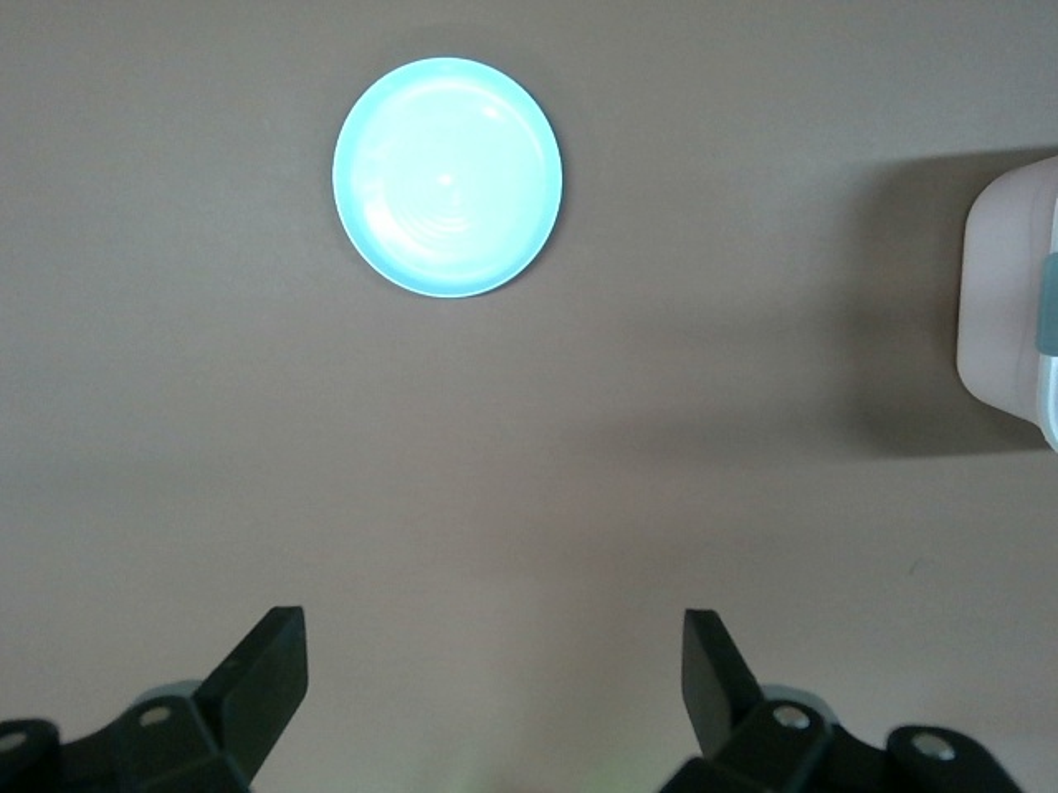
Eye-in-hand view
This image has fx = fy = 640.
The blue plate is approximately 186 millimeters in width.
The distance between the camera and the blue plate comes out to 524 millimeters.
